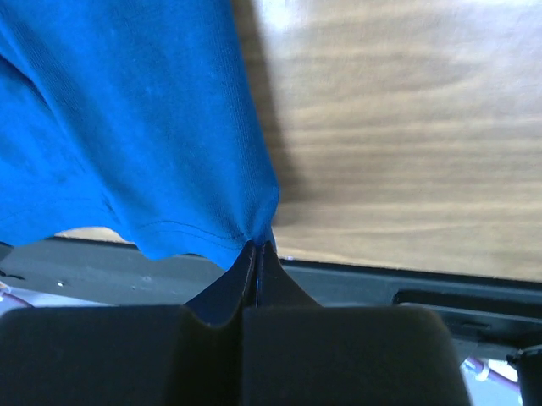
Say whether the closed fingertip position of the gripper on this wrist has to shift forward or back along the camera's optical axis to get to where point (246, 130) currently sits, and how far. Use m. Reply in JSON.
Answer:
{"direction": "back", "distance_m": 0.032}

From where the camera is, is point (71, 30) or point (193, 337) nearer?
point (193, 337)

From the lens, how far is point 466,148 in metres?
0.111

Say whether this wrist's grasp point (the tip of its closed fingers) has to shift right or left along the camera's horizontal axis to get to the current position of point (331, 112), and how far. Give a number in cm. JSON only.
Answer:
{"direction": "right", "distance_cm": 2.6}

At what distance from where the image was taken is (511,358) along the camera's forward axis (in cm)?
19.7

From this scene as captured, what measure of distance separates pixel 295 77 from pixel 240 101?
19 millimetres

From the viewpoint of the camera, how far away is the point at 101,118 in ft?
0.432

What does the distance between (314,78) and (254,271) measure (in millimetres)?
65

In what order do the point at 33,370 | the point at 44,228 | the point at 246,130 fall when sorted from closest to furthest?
the point at 33,370, the point at 246,130, the point at 44,228

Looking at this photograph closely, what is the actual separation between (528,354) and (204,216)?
0.624 ft

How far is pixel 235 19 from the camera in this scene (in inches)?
3.77

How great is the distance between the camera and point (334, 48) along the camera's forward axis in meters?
0.095

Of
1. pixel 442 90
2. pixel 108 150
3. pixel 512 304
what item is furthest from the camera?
pixel 512 304

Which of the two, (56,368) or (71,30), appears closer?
(56,368)

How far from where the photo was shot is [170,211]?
158 millimetres

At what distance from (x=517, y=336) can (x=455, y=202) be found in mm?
117

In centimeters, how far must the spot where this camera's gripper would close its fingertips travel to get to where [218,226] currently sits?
2.1

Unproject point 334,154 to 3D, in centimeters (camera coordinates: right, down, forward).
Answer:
(2.3, -1.9, 12.6)

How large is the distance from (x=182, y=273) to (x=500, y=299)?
0.206 metres

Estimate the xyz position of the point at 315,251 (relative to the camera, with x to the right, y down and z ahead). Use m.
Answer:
(0.023, 0.026, 0.184)

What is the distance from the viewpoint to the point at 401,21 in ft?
0.282

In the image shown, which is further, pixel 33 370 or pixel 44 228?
pixel 44 228

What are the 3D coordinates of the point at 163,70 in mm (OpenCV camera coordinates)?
(-37, -45, 110)

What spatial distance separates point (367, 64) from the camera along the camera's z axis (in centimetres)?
9.7

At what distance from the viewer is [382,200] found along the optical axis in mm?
140

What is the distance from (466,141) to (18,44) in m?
0.156

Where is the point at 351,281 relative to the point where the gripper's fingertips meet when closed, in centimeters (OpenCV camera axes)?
(5.3, 2.7, 5.2)
